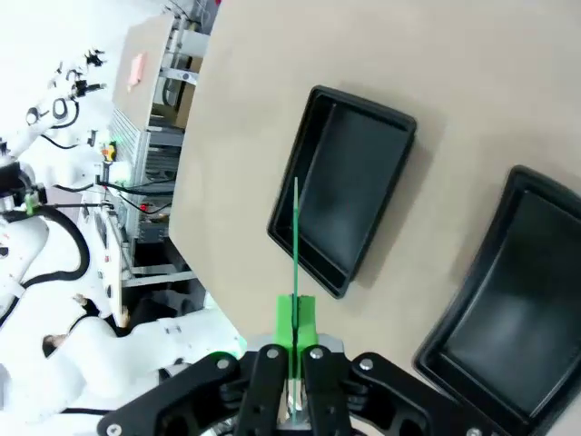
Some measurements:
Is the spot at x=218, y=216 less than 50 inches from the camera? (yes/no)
Yes.
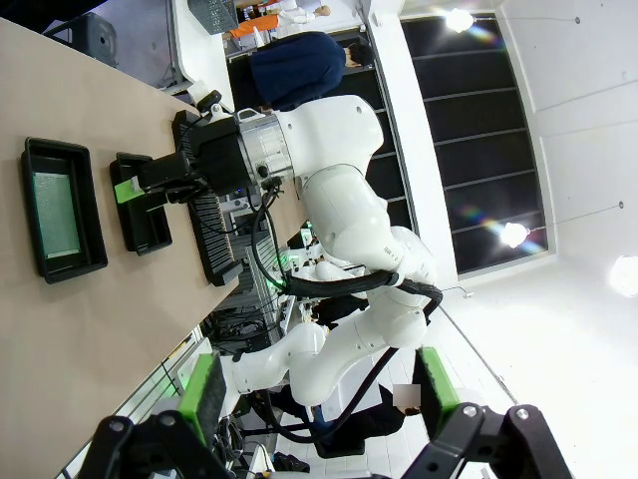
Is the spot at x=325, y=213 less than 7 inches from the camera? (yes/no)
No.
